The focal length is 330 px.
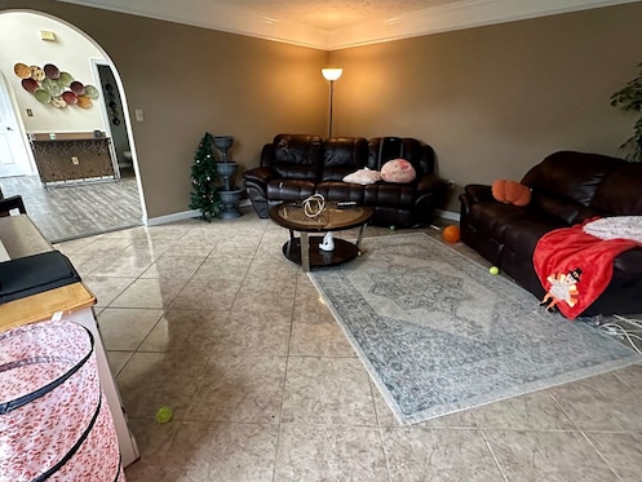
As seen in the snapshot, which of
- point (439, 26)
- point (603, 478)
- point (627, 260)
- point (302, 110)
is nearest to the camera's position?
point (603, 478)

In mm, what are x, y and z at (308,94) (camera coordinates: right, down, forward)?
(-218, -2270, 5252)

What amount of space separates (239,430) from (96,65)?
742cm

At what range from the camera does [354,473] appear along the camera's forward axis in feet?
4.30

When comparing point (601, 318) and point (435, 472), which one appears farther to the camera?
point (601, 318)

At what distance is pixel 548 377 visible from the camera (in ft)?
5.92

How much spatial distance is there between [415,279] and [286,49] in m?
3.83

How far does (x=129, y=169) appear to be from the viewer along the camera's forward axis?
7170 millimetres

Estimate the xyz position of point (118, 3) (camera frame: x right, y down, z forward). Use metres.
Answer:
(-2.02, -2.36, 3.28)

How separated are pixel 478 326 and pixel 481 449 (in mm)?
927

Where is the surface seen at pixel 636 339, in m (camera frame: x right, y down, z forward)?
(1.89, 0.59, 2.10)

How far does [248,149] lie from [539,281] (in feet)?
12.6

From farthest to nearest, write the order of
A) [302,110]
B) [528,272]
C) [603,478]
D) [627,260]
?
1. [302,110]
2. [528,272]
3. [627,260]
4. [603,478]

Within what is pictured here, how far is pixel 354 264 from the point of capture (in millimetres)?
3067

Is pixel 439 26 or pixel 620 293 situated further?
pixel 439 26

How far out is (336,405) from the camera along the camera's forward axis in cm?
162

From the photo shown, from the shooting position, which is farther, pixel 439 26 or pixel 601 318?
pixel 439 26

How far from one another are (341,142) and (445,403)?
3716 millimetres

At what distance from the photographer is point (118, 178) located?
6.58 m

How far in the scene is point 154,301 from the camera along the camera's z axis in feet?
8.02

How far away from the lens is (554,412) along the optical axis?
63.1 inches

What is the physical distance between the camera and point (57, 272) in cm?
116

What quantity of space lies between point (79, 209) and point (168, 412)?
4.25m
